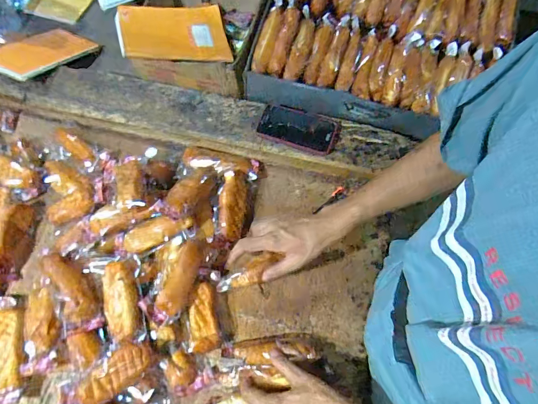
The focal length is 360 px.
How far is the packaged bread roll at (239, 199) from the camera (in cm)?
66.0
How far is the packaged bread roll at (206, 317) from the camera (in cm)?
58.9
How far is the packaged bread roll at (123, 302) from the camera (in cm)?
56.5
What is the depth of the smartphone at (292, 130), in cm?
67.8
